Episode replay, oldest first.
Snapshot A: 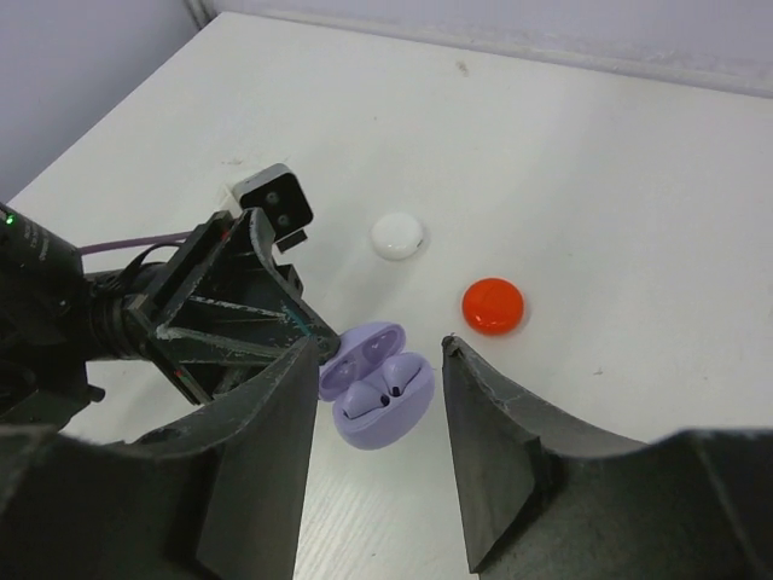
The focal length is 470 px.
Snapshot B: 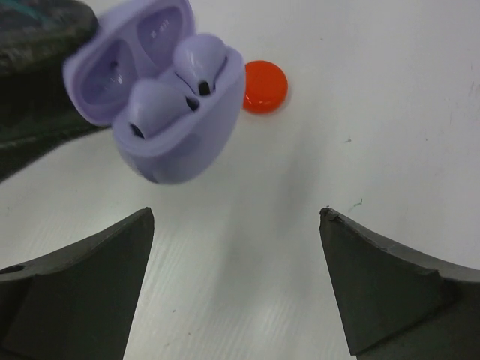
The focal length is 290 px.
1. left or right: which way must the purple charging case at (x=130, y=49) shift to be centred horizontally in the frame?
right
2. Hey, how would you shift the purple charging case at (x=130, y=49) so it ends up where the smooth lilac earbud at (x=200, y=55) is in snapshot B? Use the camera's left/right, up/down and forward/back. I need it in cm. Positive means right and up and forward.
[1.8, 0.0, 0.3]
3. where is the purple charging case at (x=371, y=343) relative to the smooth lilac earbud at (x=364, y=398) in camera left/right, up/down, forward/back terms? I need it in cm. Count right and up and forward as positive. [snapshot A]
[0.3, 2.1, 0.9]
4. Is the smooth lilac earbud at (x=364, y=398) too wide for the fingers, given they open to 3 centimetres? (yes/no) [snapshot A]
No
